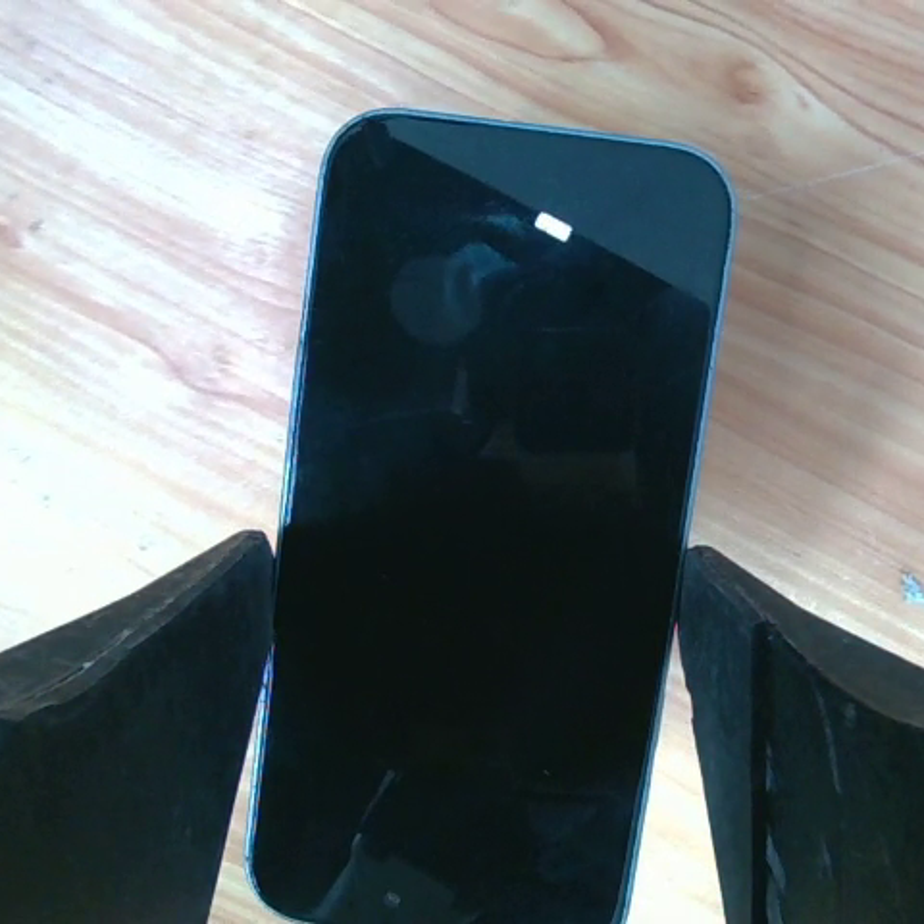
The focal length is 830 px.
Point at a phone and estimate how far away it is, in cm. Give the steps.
Location: (489, 520)
Edges: (282, 508), (684, 552)
Apparent size = √((684 − 282)² + (552 − 508)²) = 404 px
Actual size ≈ 6.9 cm
Depth = focal length × actual size / apparent size = 830 × 6.9 / 404 = 14.2 cm
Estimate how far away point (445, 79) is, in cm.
18.2
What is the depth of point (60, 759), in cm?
7.7
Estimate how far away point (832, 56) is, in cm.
17.0
